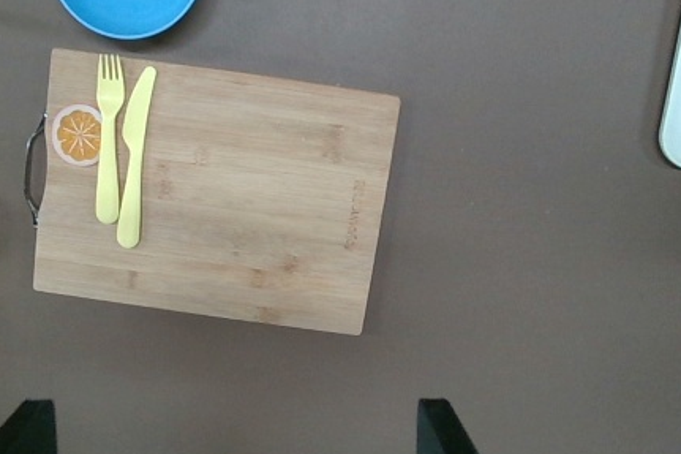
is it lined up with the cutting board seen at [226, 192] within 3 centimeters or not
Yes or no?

no

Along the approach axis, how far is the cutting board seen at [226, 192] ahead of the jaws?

~42.1 centimeters

